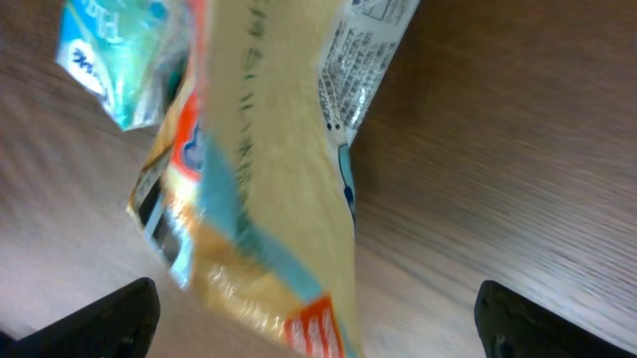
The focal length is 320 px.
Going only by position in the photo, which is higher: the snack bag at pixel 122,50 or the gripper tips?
the snack bag at pixel 122,50
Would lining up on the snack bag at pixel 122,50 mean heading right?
no
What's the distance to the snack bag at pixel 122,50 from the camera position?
about 0.126 meters
